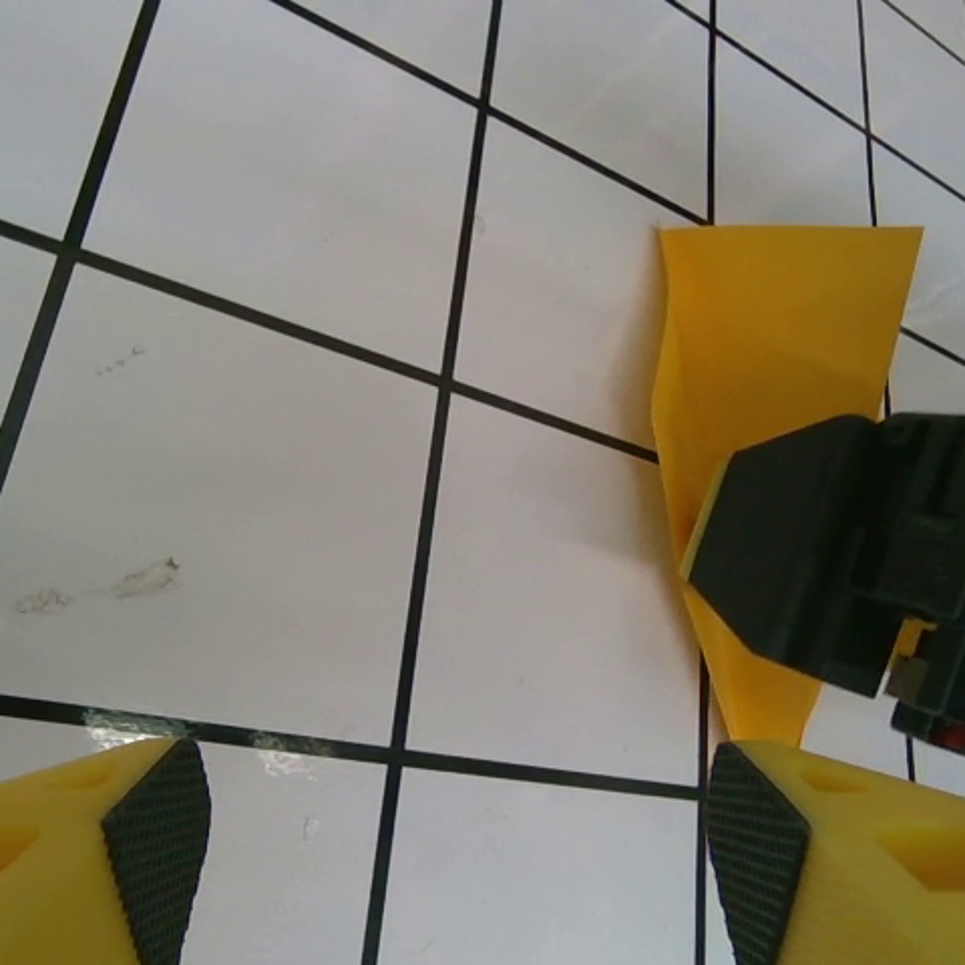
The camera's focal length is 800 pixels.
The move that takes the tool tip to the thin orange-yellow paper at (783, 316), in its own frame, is 4.4 in to the right, 0.2 in up and 7.8 in forward.
